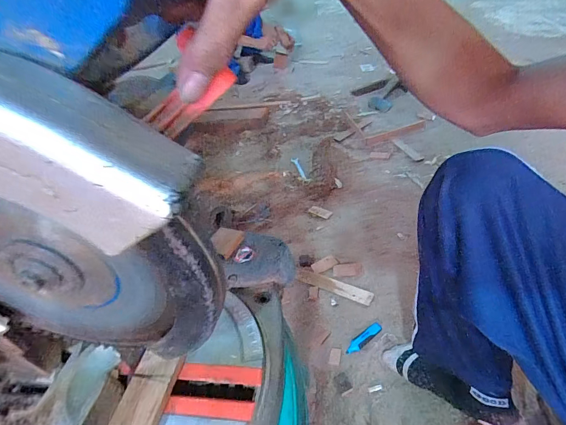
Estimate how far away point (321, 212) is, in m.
1.166
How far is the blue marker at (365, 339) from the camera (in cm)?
79.7
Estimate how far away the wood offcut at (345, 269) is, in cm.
94.6
